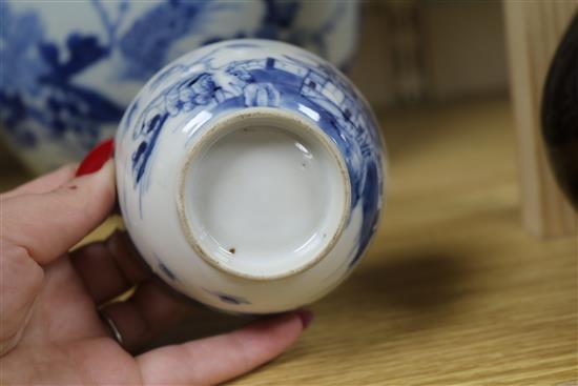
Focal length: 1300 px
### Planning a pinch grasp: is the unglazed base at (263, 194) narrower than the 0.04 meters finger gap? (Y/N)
N

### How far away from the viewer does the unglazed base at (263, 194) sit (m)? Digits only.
0.412

